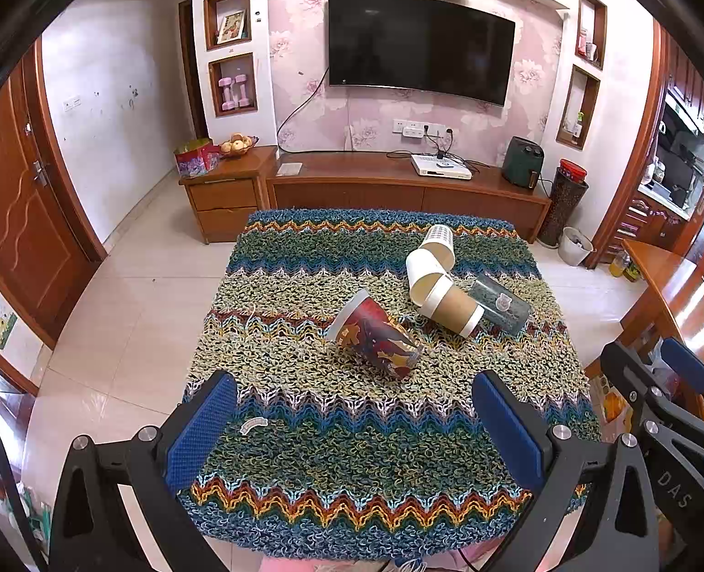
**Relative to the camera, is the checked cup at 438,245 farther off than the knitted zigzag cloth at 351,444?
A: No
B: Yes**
B

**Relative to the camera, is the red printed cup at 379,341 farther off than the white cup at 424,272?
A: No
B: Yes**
A

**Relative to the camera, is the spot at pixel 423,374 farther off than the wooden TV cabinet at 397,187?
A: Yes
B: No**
B

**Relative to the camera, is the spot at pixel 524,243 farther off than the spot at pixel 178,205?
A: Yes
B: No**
B

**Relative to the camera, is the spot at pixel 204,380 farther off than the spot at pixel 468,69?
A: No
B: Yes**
A

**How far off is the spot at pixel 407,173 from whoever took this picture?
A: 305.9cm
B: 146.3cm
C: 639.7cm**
B

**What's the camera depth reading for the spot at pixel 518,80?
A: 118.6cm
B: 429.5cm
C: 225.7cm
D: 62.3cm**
A

